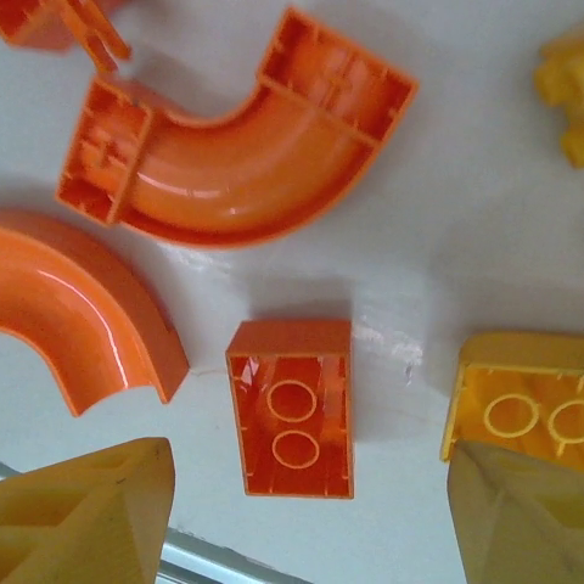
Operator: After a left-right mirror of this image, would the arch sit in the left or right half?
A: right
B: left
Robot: A
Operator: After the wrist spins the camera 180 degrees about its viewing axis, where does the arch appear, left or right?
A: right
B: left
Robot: A
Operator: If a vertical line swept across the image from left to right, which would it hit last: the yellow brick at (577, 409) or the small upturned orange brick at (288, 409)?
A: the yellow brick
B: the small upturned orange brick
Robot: A
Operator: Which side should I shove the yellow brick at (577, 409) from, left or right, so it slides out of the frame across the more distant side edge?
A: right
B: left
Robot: A
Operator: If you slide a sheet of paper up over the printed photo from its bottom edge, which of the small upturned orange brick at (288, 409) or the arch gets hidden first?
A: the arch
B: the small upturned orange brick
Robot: B
